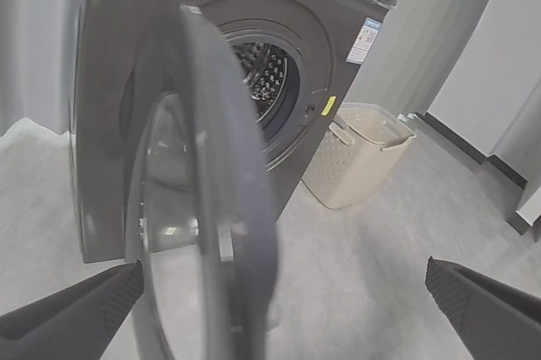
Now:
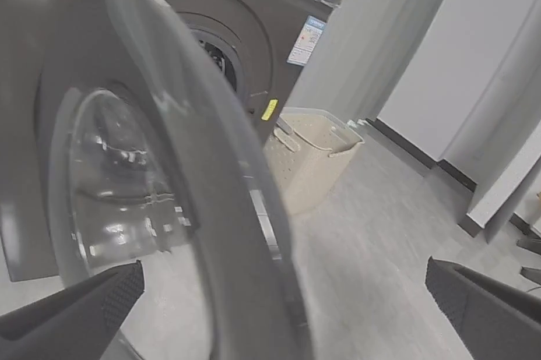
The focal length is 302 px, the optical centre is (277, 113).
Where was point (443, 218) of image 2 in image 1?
[491, 214]
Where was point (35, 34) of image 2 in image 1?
[124, 42]
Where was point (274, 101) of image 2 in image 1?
[333, 97]
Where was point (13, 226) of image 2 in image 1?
[91, 212]
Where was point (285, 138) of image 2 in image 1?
[340, 132]
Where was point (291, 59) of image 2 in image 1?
[350, 58]
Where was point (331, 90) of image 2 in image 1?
[383, 84]
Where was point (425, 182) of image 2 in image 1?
[474, 178]
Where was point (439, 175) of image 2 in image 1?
[489, 170]
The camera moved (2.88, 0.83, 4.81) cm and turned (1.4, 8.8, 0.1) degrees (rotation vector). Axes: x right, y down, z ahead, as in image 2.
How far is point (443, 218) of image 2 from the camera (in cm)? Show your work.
Same point in image 1: (491, 214)
Lens distortion: too large to triangulate
Depth by eye ≈ 172.9 cm
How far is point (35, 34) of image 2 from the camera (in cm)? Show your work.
Same point in image 1: (124, 42)
Lens distortion: too large to triangulate
Depth by eye ≈ 30.8 cm
